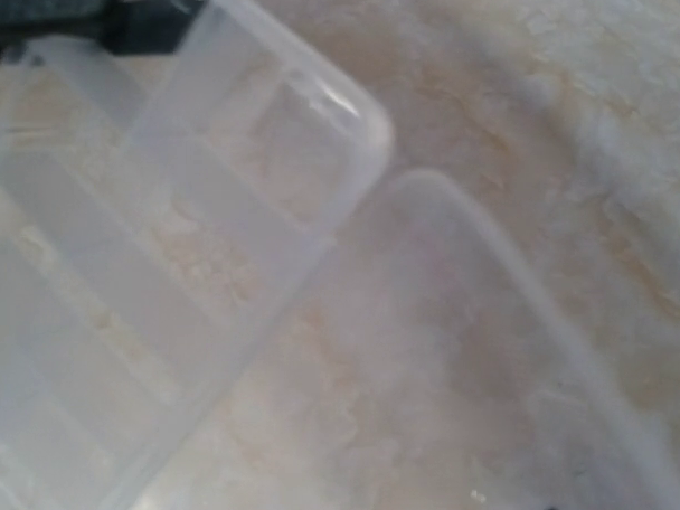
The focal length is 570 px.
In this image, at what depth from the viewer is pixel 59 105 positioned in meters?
0.335

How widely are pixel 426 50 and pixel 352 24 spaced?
1.96 inches

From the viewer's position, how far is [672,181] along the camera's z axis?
25.9cm

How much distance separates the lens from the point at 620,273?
245 millimetres

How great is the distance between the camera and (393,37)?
12.55 inches

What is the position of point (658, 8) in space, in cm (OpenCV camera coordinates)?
(19.4, -15.0, 30.6)

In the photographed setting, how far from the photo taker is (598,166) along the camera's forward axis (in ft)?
0.880

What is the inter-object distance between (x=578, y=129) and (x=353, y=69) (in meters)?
0.126

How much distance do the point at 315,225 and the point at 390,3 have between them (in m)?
0.156

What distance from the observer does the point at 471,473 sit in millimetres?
219

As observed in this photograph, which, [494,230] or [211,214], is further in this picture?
[211,214]

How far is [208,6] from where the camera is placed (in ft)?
0.316

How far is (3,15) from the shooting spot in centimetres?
7.5

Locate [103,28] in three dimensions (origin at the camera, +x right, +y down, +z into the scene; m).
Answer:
(-0.034, -0.033, 0.076)

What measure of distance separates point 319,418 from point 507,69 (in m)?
0.208

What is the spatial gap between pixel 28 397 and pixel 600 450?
264 millimetres

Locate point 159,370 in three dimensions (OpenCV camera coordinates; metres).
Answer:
(-0.083, 0.054, 0.254)

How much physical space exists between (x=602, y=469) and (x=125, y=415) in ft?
0.684

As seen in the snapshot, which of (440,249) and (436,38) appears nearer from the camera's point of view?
(440,249)

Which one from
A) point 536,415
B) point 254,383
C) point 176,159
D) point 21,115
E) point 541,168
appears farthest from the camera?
point 21,115

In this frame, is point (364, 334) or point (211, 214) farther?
point (211, 214)

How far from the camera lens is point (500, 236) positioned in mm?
260

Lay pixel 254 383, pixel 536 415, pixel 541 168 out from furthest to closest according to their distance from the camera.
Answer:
pixel 541 168 > pixel 254 383 > pixel 536 415
